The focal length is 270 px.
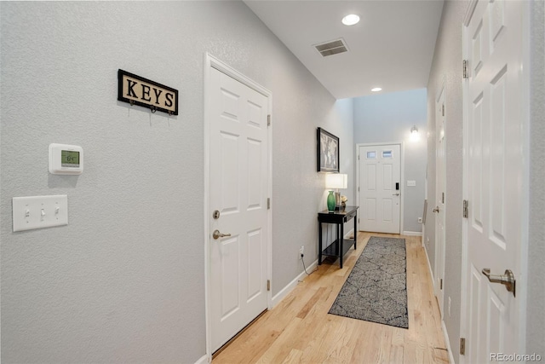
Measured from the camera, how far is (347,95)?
15.5ft

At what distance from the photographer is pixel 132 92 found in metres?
1.34

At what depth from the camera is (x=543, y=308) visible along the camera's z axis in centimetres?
65

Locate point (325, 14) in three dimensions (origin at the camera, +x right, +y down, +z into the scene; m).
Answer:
(0.46, -1.45, 2.39)

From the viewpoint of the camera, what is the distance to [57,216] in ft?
3.51

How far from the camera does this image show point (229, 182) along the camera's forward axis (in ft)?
6.88

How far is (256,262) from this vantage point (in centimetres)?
246

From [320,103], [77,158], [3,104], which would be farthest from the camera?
[320,103]

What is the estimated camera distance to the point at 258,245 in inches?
98.0

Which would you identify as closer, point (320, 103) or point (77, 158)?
point (77, 158)

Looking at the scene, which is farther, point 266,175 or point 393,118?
point 393,118

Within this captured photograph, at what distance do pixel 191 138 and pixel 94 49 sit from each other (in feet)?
2.16

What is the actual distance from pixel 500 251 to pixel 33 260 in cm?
166

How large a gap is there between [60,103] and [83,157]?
0.22 meters

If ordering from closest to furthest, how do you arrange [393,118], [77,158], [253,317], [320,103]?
[77,158] → [253,317] → [320,103] → [393,118]

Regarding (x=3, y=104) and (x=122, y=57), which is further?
(x=122, y=57)

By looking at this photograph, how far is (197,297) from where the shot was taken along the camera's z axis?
178 cm

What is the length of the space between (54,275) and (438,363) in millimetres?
2280

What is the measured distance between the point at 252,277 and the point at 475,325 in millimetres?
1594

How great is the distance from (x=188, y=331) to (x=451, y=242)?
1.85 m

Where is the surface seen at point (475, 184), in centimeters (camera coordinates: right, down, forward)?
(95, 1, 128)

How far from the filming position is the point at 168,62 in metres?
1.55

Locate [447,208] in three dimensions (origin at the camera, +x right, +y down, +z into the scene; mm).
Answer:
(1336, 202, 2096)
